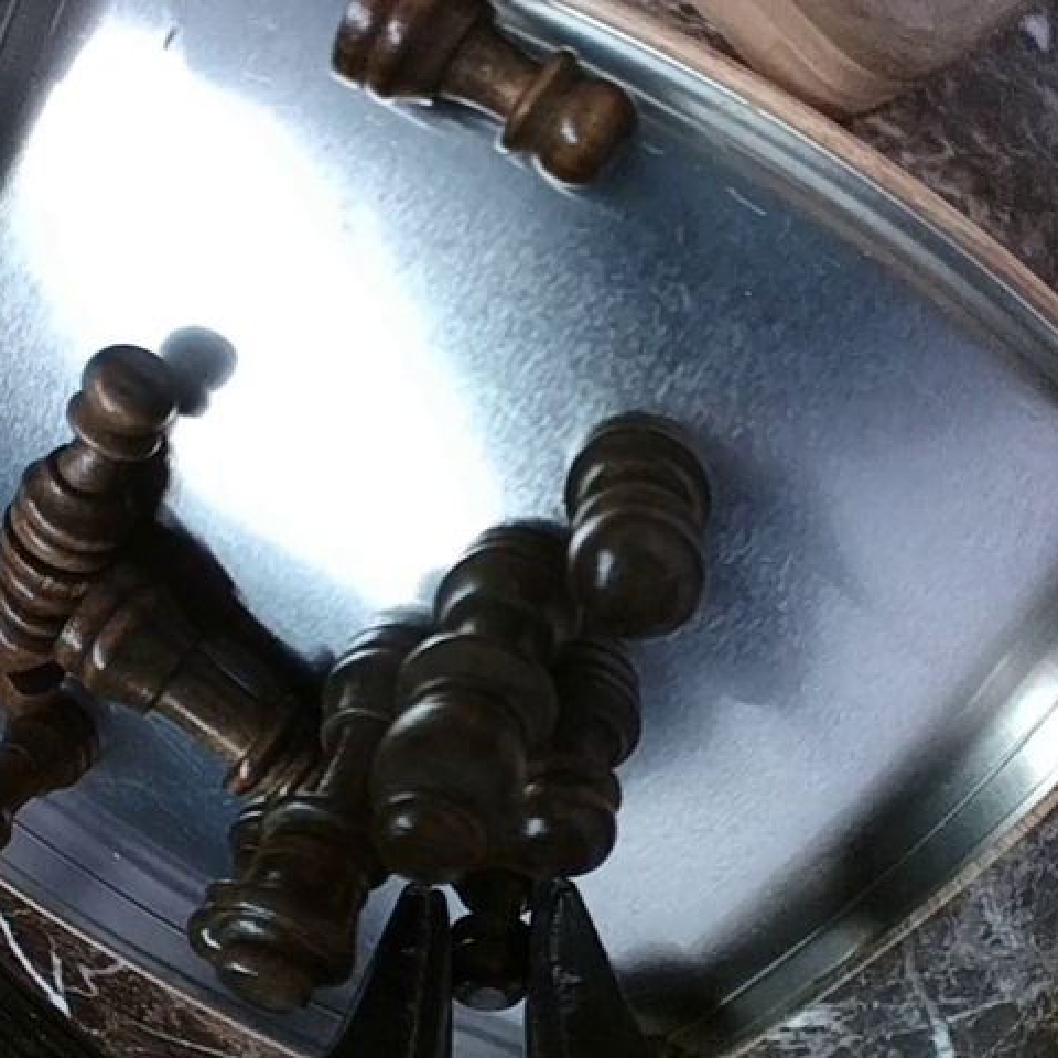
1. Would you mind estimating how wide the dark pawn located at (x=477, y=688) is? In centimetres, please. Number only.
1.3
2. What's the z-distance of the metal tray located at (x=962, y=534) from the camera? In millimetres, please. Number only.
75
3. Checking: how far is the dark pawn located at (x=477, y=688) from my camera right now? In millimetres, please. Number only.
61
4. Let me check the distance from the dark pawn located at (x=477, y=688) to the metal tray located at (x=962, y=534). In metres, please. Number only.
0.059
